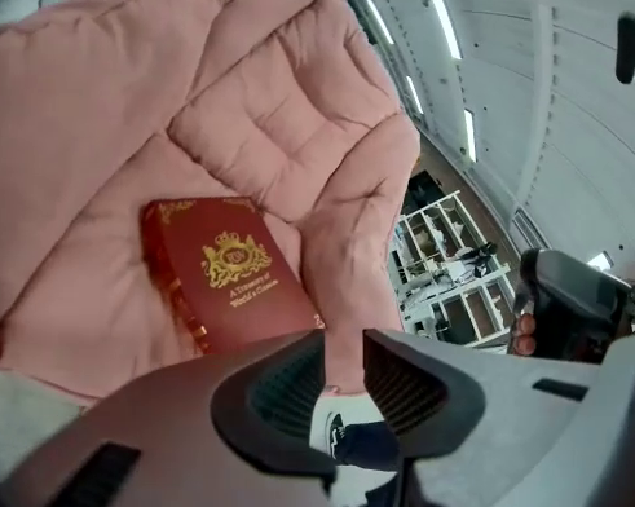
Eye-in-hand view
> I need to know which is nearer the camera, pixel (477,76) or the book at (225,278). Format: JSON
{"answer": "book at (225,278)"}
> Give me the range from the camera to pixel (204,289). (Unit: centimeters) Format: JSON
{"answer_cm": 21.5}
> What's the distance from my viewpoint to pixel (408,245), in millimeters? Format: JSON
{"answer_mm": 3864}
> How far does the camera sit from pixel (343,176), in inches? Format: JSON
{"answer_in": 18.7}
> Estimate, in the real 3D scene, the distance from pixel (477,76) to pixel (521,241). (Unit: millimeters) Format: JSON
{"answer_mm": 3021}
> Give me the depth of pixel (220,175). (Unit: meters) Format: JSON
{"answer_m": 0.351}
